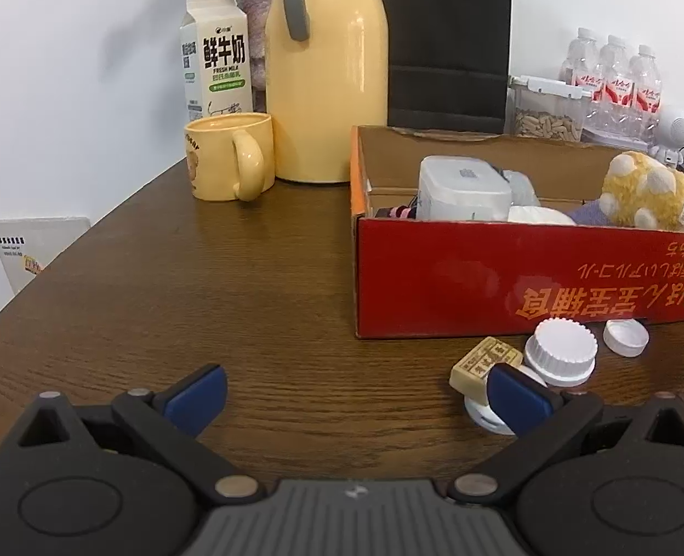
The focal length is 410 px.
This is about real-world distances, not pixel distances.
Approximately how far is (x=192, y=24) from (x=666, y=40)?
793 millimetres

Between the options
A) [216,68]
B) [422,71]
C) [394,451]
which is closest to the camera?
[394,451]

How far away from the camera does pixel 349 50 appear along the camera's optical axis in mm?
370

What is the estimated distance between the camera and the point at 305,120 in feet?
1.322

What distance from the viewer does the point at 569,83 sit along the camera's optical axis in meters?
0.531

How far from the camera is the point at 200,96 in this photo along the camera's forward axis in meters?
0.461

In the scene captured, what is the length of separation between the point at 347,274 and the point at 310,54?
0.238 m

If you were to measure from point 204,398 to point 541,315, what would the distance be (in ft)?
0.583

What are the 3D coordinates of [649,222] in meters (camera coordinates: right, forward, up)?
(0.197, 0.208, 0.034)

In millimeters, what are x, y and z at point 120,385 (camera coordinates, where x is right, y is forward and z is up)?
(-119, 191, -58)

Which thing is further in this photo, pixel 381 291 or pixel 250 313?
pixel 250 313

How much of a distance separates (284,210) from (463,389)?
0.262m

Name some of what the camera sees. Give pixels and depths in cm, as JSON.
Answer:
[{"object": "brown wooden table", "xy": [195, 295], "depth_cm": 26.4}]

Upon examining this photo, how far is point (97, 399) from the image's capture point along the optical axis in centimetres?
18.2

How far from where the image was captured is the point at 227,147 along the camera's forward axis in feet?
1.217

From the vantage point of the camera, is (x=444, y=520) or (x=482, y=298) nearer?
(x=444, y=520)

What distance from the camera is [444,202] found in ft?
0.615

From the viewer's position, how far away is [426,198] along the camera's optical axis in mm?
200
